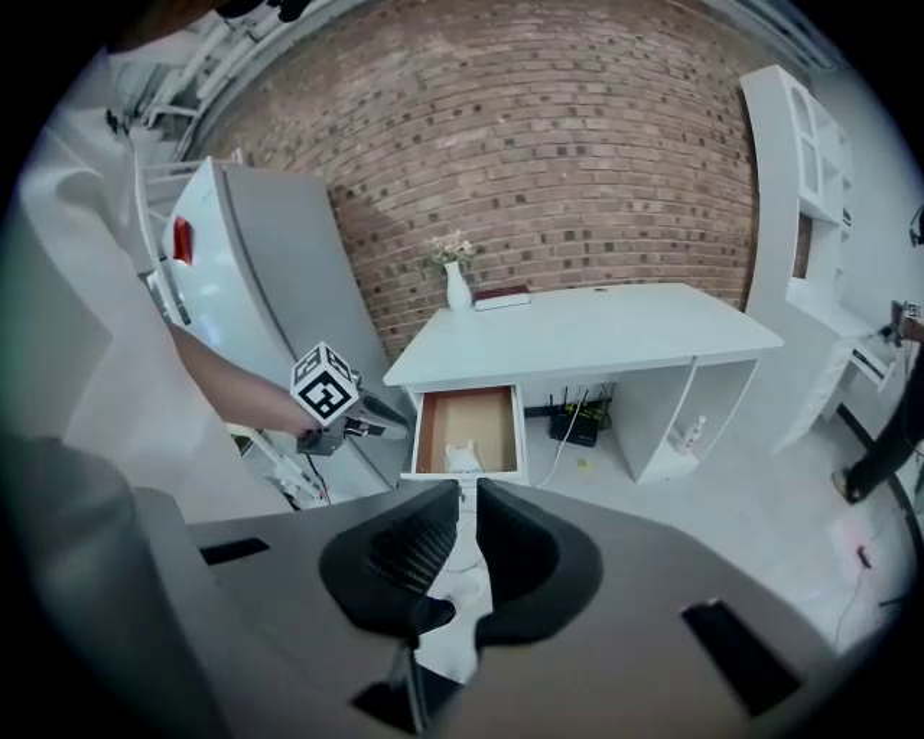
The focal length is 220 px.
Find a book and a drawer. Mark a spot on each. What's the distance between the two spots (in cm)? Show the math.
Book: pixel (517, 293), depth ≈ 86.3 cm
Drawer: pixel (485, 416), depth ≈ 73.6 cm
Gap across the image ≈ 49.9 cm
Depth gap = 86.3 - 73.6 = 12.7 cm
Distance = sqrt(gap across the image^2 + depth gap^2) = sqrt(49.9^2 + 12.7^2) = 51.5 cm
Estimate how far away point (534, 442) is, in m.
1.23
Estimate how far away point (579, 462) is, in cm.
104.6
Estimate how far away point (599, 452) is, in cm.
105.4
